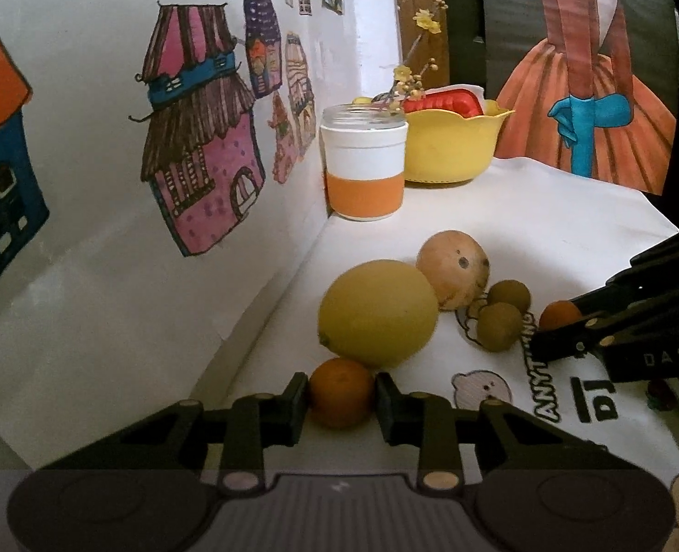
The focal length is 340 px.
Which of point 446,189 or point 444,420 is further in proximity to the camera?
point 446,189

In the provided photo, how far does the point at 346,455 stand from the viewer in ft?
0.46

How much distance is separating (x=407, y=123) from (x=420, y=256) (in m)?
0.20

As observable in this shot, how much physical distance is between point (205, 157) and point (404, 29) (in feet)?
1.61

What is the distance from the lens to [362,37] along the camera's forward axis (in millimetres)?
463

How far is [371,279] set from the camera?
0.17 meters

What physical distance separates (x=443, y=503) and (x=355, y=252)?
24.8 centimetres

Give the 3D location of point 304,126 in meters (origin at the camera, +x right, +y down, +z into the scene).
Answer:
(-0.028, -0.121, 0.255)

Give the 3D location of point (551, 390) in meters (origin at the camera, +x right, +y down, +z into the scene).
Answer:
(0.118, 0.061, 0.155)

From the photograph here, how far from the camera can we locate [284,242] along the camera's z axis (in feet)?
0.70

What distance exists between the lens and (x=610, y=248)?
0.27 meters

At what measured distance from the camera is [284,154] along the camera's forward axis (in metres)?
0.20

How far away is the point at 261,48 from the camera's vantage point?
0.16 meters

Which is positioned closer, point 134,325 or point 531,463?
point 531,463

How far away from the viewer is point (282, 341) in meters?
0.20

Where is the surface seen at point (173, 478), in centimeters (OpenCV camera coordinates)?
(-3.3, 3.9, 5.3)

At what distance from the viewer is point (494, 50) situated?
1.918ft

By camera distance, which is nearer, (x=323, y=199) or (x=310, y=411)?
(x=310, y=411)

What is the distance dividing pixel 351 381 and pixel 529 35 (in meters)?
0.83

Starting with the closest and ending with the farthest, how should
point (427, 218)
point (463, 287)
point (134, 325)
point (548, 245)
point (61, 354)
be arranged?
point (61, 354) < point (134, 325) < point (463, 287) < point (548, 245) < point (427, 218)

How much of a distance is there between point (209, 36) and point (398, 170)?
234 millimetres

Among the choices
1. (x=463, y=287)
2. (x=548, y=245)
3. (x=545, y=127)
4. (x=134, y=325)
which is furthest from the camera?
(x=545, y=127)

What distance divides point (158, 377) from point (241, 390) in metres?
0.07
